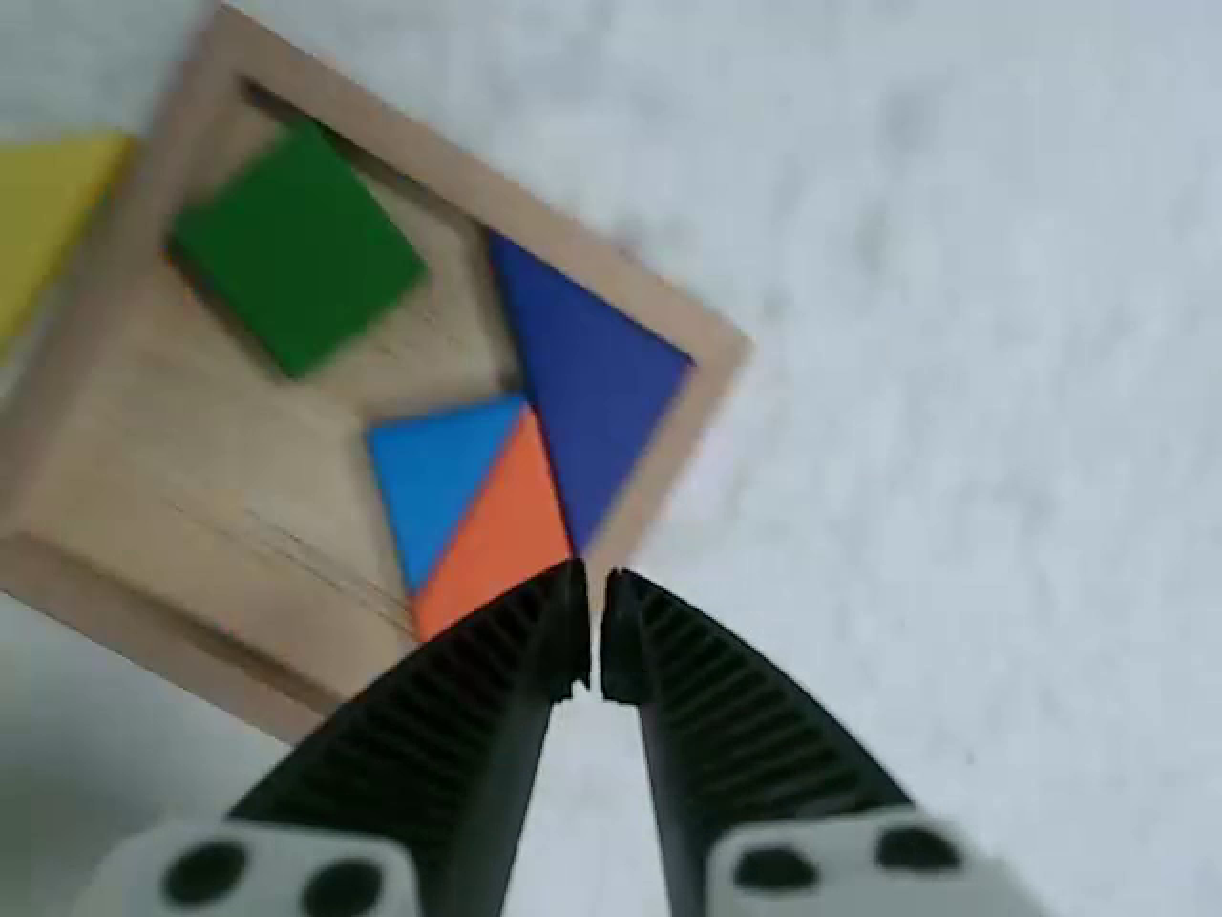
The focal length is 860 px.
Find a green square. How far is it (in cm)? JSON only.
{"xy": [294, 243], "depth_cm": 16.4}
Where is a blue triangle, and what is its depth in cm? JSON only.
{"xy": [604, 377], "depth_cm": 17.6}
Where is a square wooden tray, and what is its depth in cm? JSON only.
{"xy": [193, 520], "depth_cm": 17.9}
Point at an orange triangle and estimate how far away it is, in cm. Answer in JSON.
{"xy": [510, 535], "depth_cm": 17.8}
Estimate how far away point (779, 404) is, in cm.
19.0
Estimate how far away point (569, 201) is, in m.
0.179
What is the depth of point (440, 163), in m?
0.169
